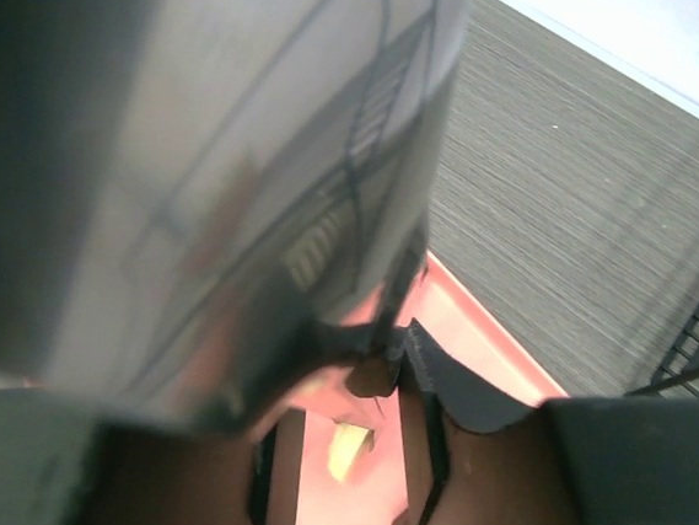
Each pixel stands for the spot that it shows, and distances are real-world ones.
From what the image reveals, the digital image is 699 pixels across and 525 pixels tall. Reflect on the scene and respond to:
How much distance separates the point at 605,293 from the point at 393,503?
182 mm

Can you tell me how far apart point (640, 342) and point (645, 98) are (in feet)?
0.679

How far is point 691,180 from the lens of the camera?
33.9 cm

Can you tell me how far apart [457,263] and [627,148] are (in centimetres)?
16.9

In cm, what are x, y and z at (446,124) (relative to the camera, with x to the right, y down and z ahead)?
(6.9, -9.7, 33.8)

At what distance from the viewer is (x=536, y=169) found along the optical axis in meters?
0.338

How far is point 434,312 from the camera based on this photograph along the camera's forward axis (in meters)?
0.286

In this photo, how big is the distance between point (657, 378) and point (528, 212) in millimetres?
127

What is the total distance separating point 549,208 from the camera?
1.064 ft

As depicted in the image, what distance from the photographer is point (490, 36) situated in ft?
1.302

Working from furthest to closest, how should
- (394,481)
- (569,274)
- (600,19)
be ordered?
(600,19) > (569,274) > (394,481)

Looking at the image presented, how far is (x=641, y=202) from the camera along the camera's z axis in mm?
329

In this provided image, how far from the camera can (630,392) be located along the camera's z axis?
0.266 metres

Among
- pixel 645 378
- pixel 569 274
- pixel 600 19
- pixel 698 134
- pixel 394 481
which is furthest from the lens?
pixel 600 19

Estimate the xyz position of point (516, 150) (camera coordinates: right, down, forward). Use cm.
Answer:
(12.1, -8.1, 34.5)

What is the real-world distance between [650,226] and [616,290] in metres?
0.060

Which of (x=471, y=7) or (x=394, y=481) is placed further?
(x=471, y=7)

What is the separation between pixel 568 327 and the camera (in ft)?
0.942

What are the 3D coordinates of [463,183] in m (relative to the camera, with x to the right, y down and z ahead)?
(0.079, -0.054, 0.330)

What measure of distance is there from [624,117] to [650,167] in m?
0.048

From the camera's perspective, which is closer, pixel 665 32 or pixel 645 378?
pixel 645 378

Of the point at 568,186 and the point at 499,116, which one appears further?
the point at 499,116

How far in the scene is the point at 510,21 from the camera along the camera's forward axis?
1.331 feet
